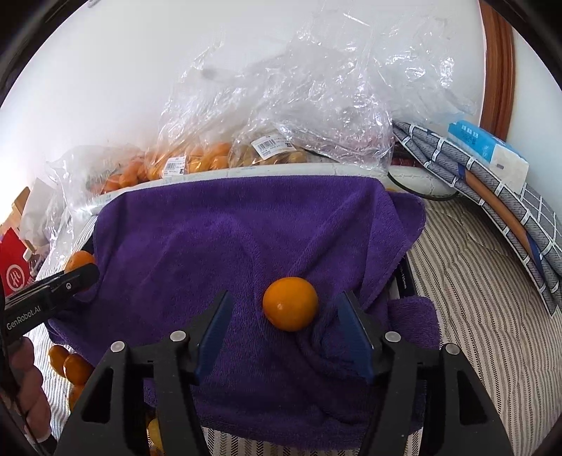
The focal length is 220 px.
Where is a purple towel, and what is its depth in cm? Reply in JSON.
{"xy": [170, 246], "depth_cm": 20.0}
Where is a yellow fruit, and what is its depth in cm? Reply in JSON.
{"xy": [289, 303], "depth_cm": 11.9}
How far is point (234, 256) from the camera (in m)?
0.180
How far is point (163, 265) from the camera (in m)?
0.183
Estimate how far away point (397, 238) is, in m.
0.139
